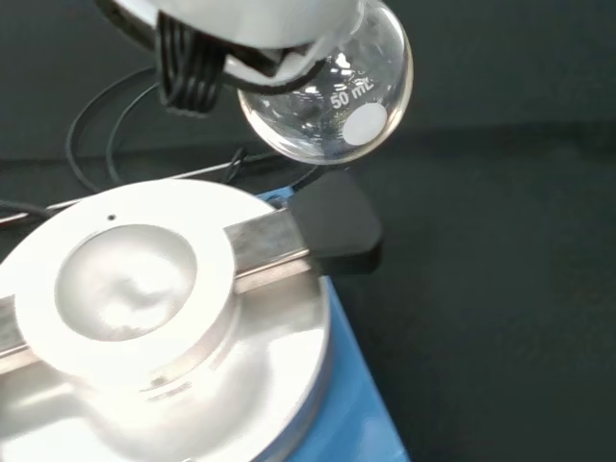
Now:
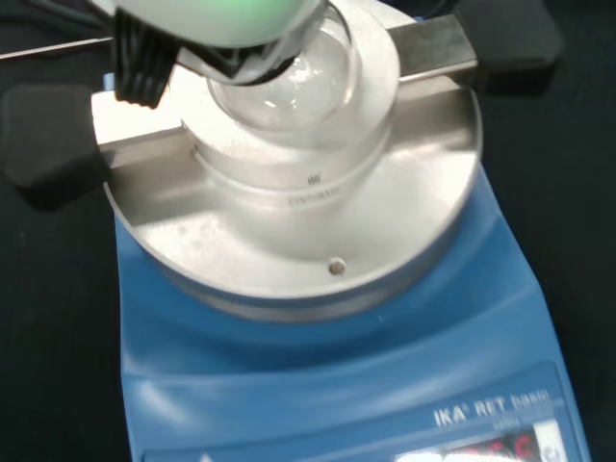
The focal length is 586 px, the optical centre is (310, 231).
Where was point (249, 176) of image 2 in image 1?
[97, 385]
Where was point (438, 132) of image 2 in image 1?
[286, 312]
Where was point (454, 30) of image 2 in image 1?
[286, 224]
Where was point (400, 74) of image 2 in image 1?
[237, 272]
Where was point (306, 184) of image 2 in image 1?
[154, 385]
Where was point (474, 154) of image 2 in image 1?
[322, 330]
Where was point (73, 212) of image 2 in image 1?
out of view
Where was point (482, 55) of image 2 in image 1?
[312, 244]
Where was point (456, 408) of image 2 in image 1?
out of view
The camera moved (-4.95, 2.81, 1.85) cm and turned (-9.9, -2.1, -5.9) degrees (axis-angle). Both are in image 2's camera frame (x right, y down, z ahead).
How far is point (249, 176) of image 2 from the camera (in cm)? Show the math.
In image 1: (97, 385)
Lens distortion: small
Without the rotation = (97, 385) rotated by (9.9, 2.1, 5.9) degrees = (117, 259)
Shift in x = 117 - 249 = -132 px
Pixels from centre = 117 - 310 = -193 px
Depth = (focal length * move right - pixels from centre * move ahead) / shift = (586 * (-4.95) - (-193) * 1.85) / (-132) = (-2900.7 - (-357.05)) / (-132) = -2543.65 / (-132) = 19.3 cm
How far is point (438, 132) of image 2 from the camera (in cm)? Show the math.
In image 1: (286, 312)
Lens distortion: small
Without the rotation = (286, 312) rotated by (9.9, 2.1, 5.9) degrees = (305, 209)
Shift in x = 305 - 438 = -133 px
Pixels from centre = 305 - 310 = -5 px
Depth = (focal length * move right - pixels from centre * move ahead) / shift = (586 * (-4.95) - (-5) * 1.85) / (-133) = (-2900.7 - (-9.25)) / (-133) = -2891.45 / (-133) = 21.7 cm
